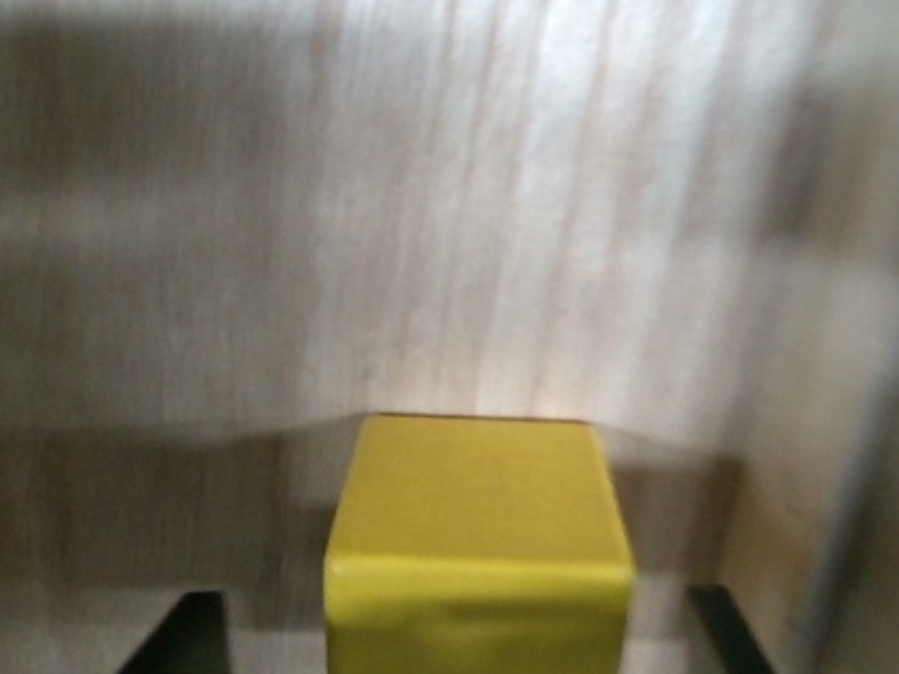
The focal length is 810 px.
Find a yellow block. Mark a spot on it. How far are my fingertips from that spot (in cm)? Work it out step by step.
Where the fingertips would meet: pixel (456, 604), depth ≈ 16.4 cm
Yellow block: pixel (478, 568), depth ≈ 13.1 cm
Ahead = object depth - fingertip depth = 13.1 - 16.4 = -3.3 cm
Right of the fingertips ≈ 0.6 cm
Down from the fingertips ≈ -1.8 cm
Total distance = √(ahead² + right² + down²) = √((-3.3)² + 0.6² + (-1.8)²) = 3.8 cm
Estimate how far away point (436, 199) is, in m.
0.16
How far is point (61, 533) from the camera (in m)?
0.18
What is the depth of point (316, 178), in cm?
15.4
